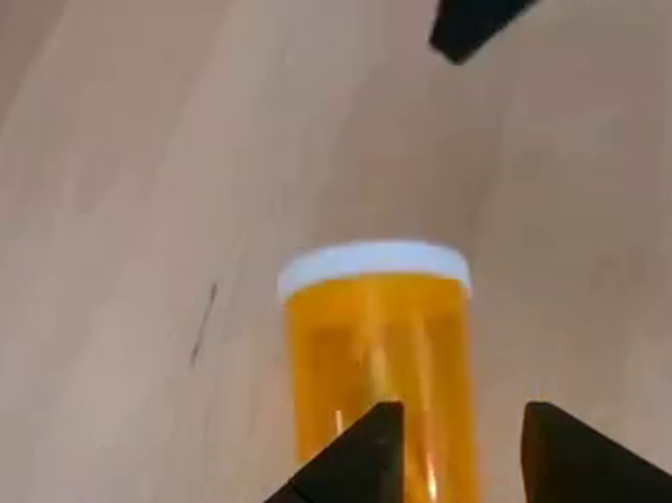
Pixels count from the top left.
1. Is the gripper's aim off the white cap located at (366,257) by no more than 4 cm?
yes
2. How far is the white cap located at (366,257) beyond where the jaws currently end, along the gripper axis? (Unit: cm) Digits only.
4.2
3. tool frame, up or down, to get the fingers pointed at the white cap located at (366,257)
up
